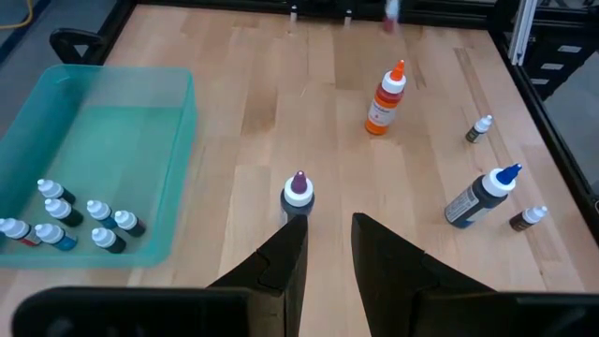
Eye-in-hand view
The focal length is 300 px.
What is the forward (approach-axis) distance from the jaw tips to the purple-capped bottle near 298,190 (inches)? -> The purple-capped bottle near 298,190 is 6.3 in ahead.
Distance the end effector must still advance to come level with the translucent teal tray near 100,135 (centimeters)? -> 31.1 cm more.
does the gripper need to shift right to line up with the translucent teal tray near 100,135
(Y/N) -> N
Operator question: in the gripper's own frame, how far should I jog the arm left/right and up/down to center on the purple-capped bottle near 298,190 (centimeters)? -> Aligning the claw with the purple-capped bottle near 298,190 in gripper coordinates takes 1.5 cm to the left and 5.7 cm down.
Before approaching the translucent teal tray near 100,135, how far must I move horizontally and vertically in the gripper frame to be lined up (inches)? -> Go 11.5 in to the left and 1.6 in down.
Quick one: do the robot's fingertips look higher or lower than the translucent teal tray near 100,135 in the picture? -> The robot's fingertips are lower in the picture.
